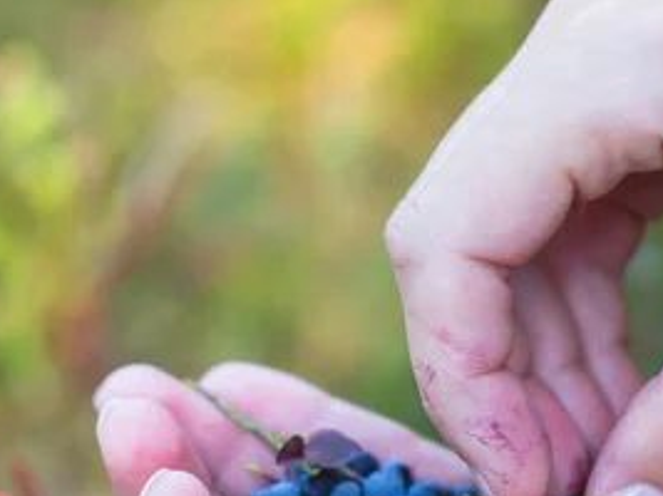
> 81 centimetres — is point x=656, y=489 closer than that to the camera?
yes
> depth of the berry stem @ x=242, y=420
46.9 centimetres or so.
> Along the viewing direction, how far away is point x=522, y=174?
Estimated at 44.6 centimetres.
> How far is point x=527, y=224 from me, looking through this camera?
Maybe 45.0 centimetres.
